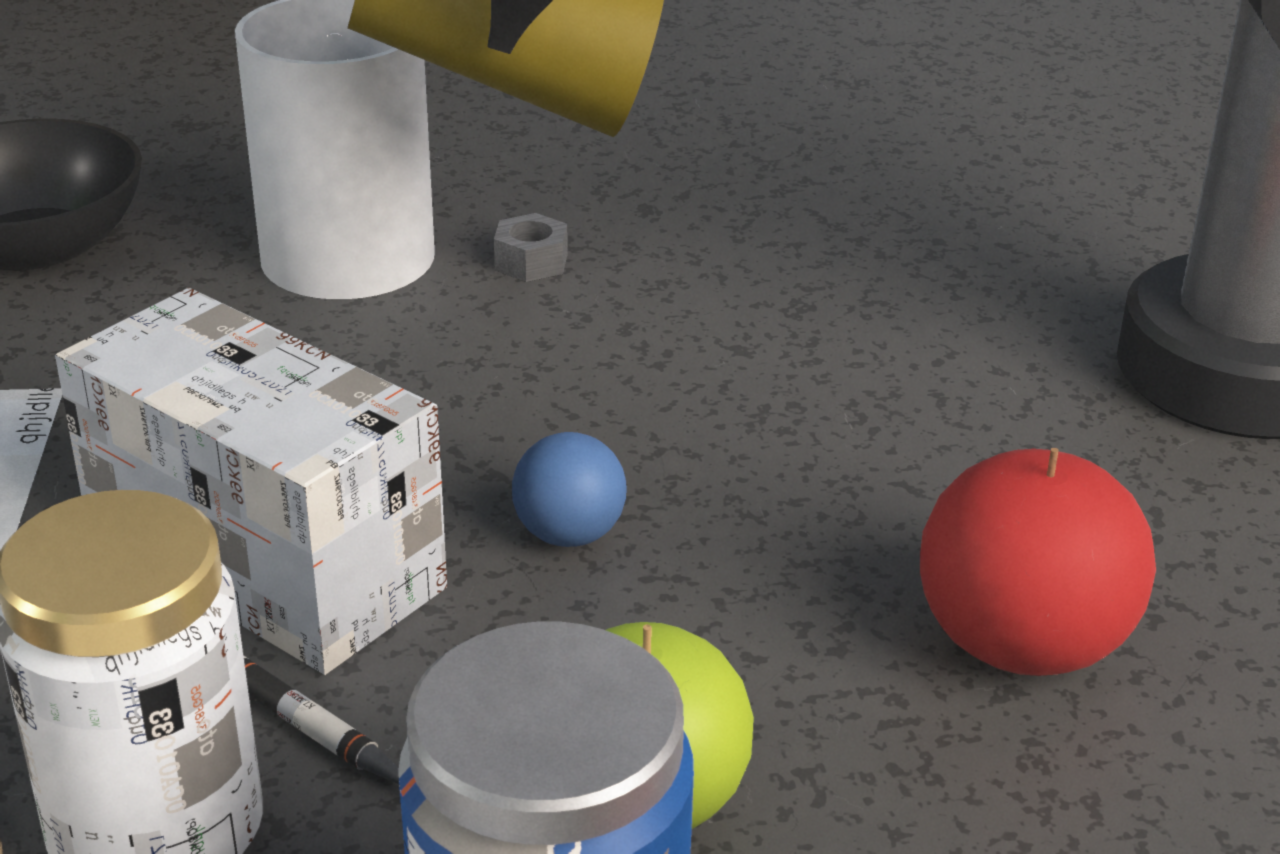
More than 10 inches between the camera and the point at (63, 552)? Yes
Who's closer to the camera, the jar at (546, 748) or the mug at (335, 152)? jar
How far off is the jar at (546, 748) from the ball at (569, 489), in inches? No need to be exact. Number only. 9
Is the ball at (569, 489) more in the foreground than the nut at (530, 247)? Yes
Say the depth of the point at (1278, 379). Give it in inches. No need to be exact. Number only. 30
